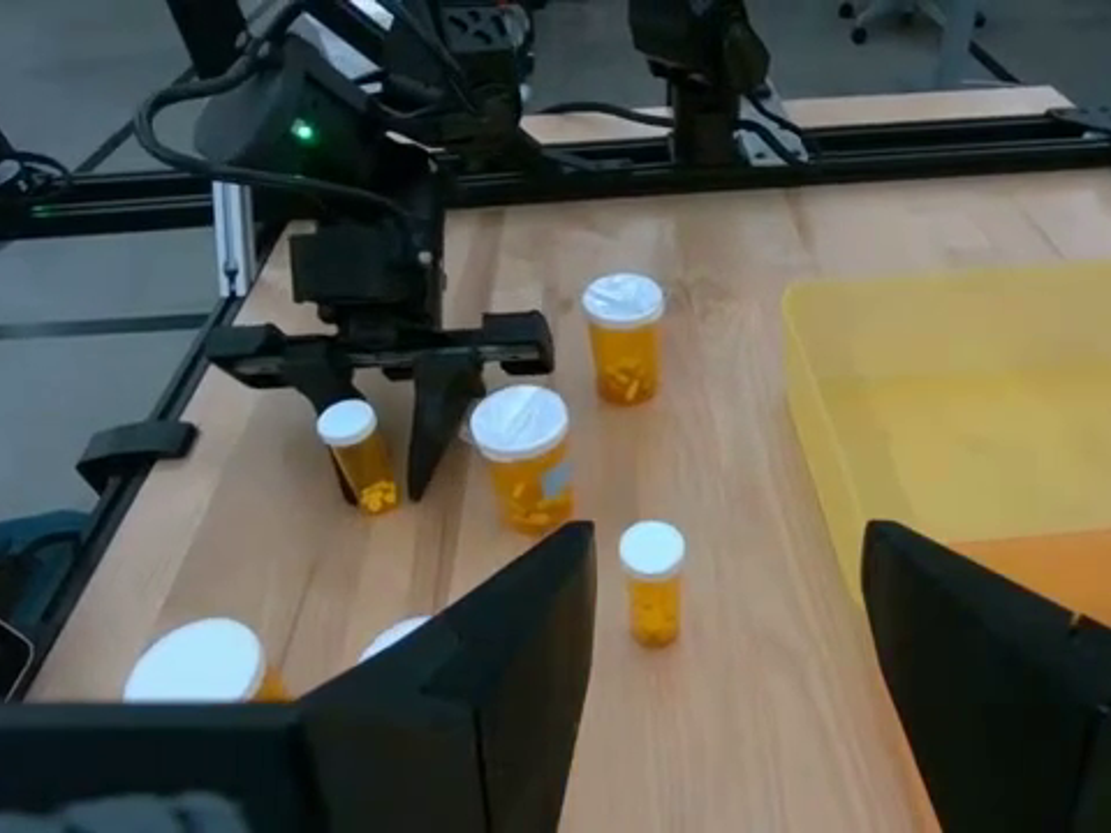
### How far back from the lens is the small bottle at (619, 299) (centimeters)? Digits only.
41.7

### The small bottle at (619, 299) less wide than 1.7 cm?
No.

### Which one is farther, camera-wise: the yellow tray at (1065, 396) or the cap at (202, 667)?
yellow tray

